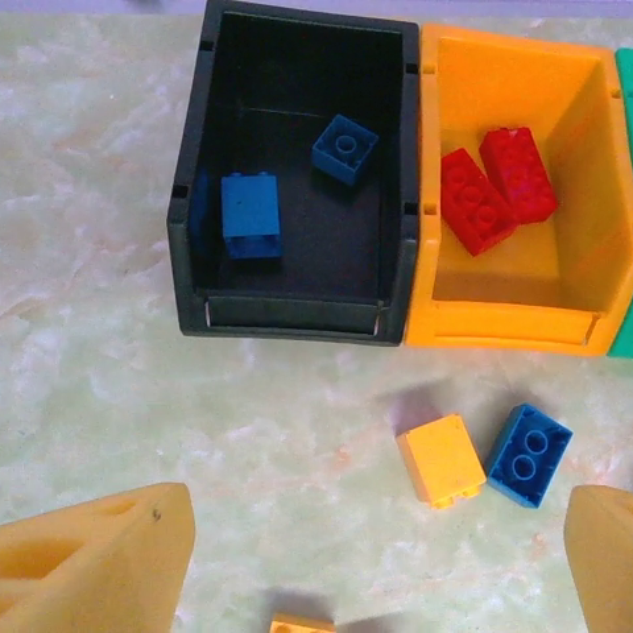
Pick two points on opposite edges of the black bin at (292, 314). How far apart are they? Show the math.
Real span ≈ 11.9 cm
Opposite edges: (176, 165), (417, 177)
Apparent span = √((417 − 176)² + (177 − 165)²) = 241 px
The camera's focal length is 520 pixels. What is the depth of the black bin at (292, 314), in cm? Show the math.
Depth = focal length × real span / apparent span = 520 × 11.9 / 241 = 25.7 cm
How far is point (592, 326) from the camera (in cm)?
29.0
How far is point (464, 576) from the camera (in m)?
0.28
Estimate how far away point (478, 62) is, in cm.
31.0
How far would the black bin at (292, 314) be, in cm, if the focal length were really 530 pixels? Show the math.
Depth = focal length × real span / apparent span = 530 × 11.9 / 241 = 26.2 cm
